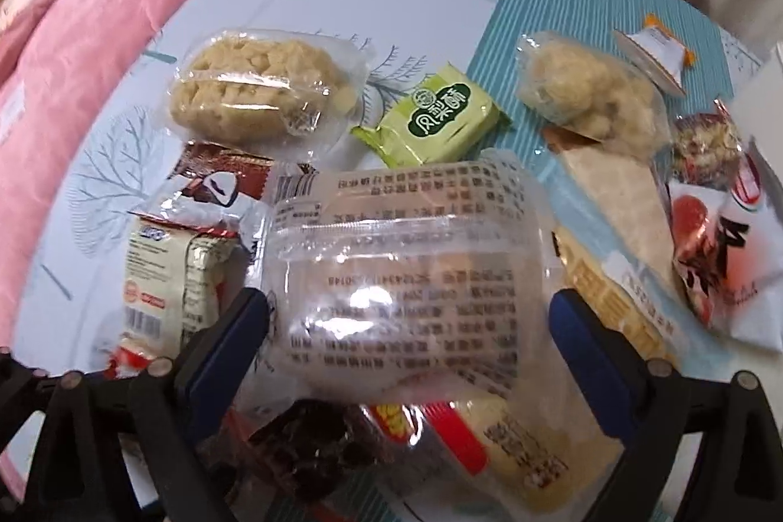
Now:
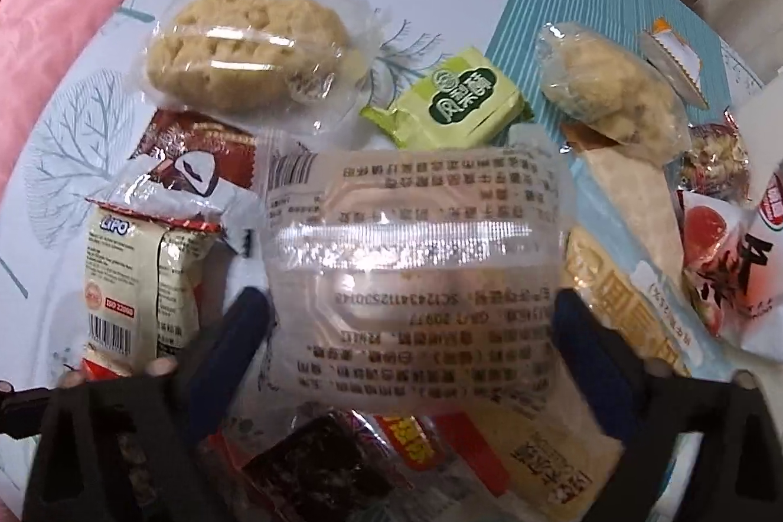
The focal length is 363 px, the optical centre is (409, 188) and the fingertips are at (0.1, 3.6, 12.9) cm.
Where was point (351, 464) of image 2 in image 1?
[339, 436]
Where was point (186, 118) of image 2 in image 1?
[212, 146]
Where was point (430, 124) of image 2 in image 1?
[409, 138]
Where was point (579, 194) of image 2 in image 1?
[555, 193]
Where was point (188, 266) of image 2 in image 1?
[211, 266]
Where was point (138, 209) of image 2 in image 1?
[172, 219]
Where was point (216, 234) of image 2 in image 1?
[234, 240]
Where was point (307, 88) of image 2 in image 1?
[298, 124]
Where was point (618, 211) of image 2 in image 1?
[598, 206]
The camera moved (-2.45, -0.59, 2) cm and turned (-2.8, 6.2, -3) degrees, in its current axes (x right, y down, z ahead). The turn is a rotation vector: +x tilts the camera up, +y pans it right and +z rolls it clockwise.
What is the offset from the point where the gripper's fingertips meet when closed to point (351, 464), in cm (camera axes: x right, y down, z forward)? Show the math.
Same point in image 1: (339, 436)
Lens distortion: too large to triangulate
Estimated depth: about 9.5 cm
Right of the camera: about -1.9 cm
Down from the camera: about 9.3 cm
Offset = (right, down, depth) - fingertips = (-1.9, 9.3, 9.5) - (0.1, 3.6, 12.9) = (-2.0, 5.7, -3.4) cm
Between the fingers? no
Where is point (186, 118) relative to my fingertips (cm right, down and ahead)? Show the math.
Same point in image 1: (212, 146)
Lens distortion: too large to triangulate
Estimated depth: about 13.4 cm
Right of the camera: about -9.7 cm
Down from the camera: about -3.1 cm
Offset = (right, down, depth) - fingertips = (-9.7, -3.1, 13.4) - (0.1, 3.6, 12.9) = (-9.8, -6.7, 0.5) cm
Between the fingers? no
